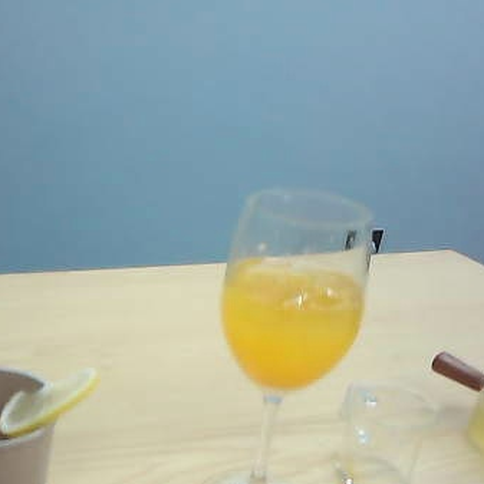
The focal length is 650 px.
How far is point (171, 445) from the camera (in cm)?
47.5
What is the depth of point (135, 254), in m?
2.10
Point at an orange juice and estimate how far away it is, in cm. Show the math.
Pixel: (289, 310)
Edge pixels: (223, 323), (359, 323)
Size in pixels = 359 - 223 = 136 px
True size ≈ 7.1 cm
Distance from the camera = focal length * true size / size in pixels = 650 * 7.1 / 136 = 33.9 cm
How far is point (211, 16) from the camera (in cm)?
180.8
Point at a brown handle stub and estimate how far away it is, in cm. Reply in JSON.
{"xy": [448, 365], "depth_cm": 54.1}
